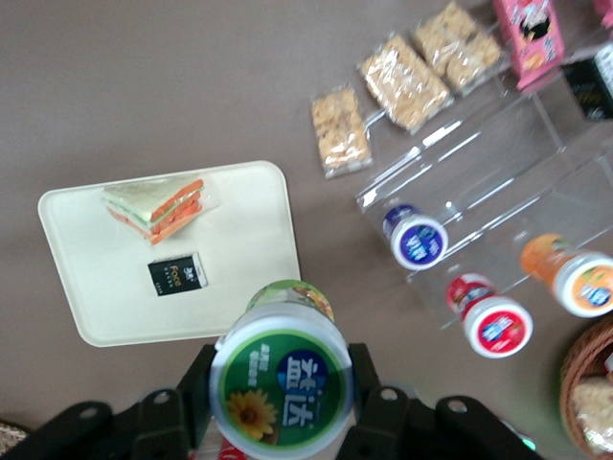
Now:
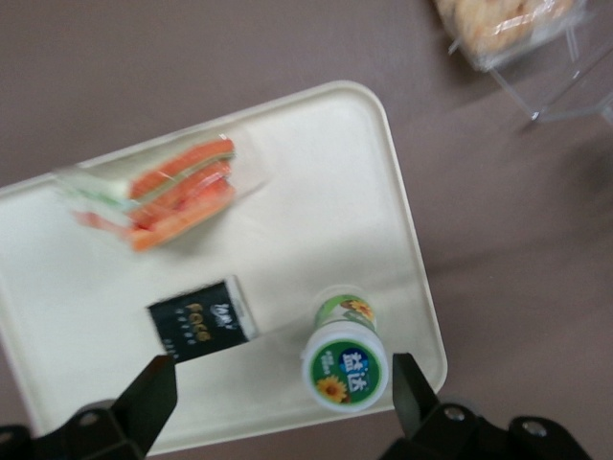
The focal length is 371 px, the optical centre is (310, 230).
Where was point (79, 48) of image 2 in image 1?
[117, 114]
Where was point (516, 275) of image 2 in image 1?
[345, 270]
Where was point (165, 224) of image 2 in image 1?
[165, 230]
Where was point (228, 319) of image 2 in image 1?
[192, 276]
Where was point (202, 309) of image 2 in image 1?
[178, 269]
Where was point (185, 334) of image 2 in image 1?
[168, 281]
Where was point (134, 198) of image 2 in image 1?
[152, 221]
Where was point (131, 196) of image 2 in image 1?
[151, 220]
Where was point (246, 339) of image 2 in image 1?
[201, 287]
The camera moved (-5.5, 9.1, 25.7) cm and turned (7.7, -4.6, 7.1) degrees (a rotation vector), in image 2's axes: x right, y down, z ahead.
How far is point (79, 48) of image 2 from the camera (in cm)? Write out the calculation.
Match in image 1: (117, 114)
Lens distortion: small
With the camera's turn undone = (117, 114) rotated by (-7.7, 4.6, -7.1) degrees = (149, 191)
Shift in y = 191 - 48 = 143 px
Pixels from centre = 191 - 230 = -39 px
Depth = (focal length * move down - pixels from centre * move ahead) / shift = (371 * 9.1 - (-39) * 25.7) / 143 = (3376.1 - (-1002.3)) / 143 = 4378.4 / 143 = 30.6 cm
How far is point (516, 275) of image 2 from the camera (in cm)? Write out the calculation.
Match in image 1: (345, 270)
Lens distortion: small
With the camera's turn undone = (345, 270) rotated by (-7.7, 4.6, -7.1) degrees = (385, 315)
Shift in x = 385 - 516 = -131 px
Pixels from centre = 385 - 310 = 75 px
Depth = (focal length * move right - pixels from centre * move ahead) / shift = (371 * (-5.5) - 75 * 25.7) / (-131) = (-2040.5 - 1927.5) / (-131) = -3968 / (-131) = 30.3 cm
